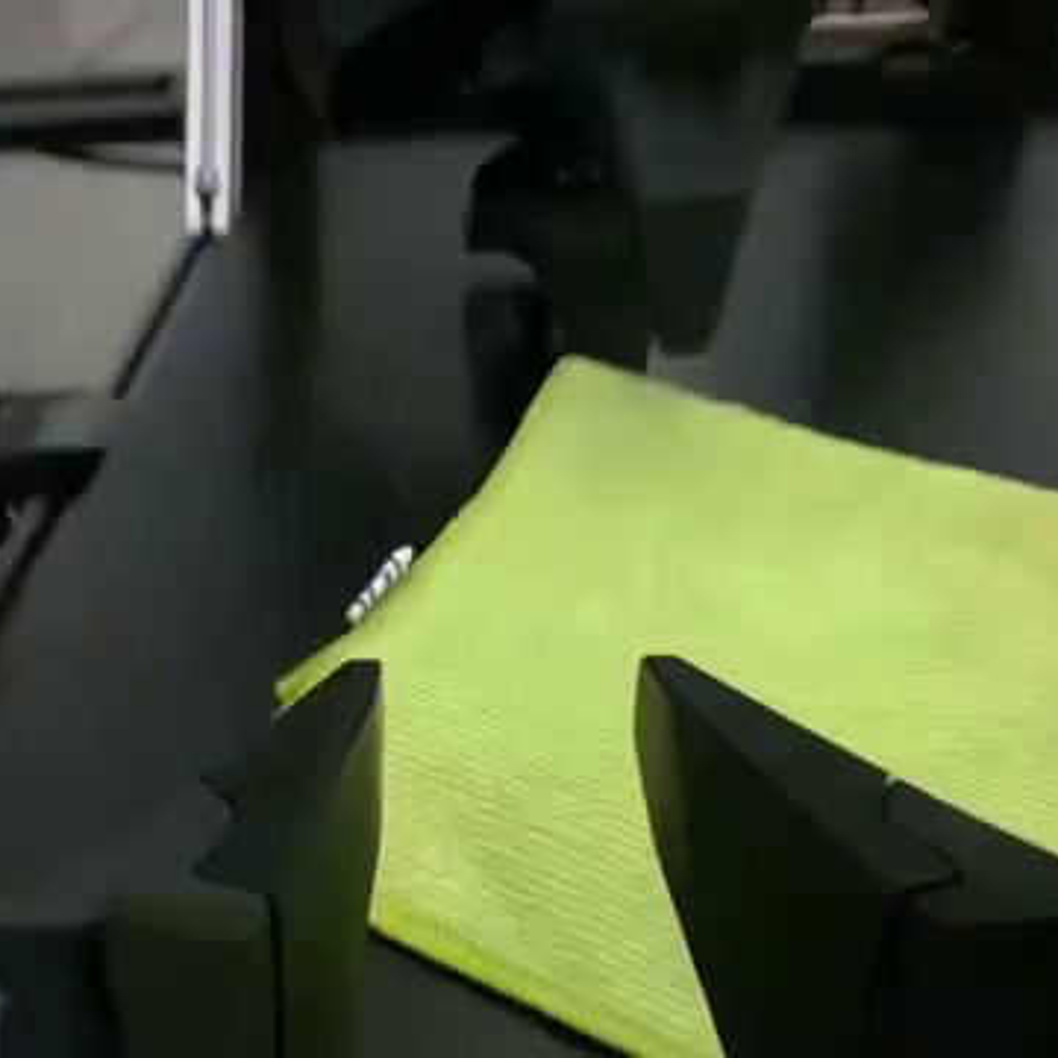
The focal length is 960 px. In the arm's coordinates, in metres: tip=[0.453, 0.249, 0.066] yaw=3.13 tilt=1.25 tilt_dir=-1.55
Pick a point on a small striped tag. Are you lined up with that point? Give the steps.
Small striped tag: pixel (383, 577)
Where the gripper would land if lowered straight down: (524, 980)
Offset right in the picture: about -0.025 m
Offset up in the picture: about 0.096 m
Picture right, in the arm's axes = (cos(yaw), sin(yaw)) = (cos(3.13), sin(3.13)) = (-1.000, 0.012)
Picture up, in the arm's axes = (-sin(yaw), cos(yaw)) = (-0.012, -1.000)
Move = offset right * picture right + offset up * picture up = -0.025 * (-1.000, 0.012) + 0.096 * (-0.012, -1.000) = (0.024, -0.096) m
Goal = tip + move = (0.453, 0.249) + (0.024, -0.096) = (0.477, 0.153) m
Distance to move = sqrt(0.024^2 + (-0.096)^2) = 0.099 m
Lined up (within 0.02 m)? 0.099 >= 0.02, so no
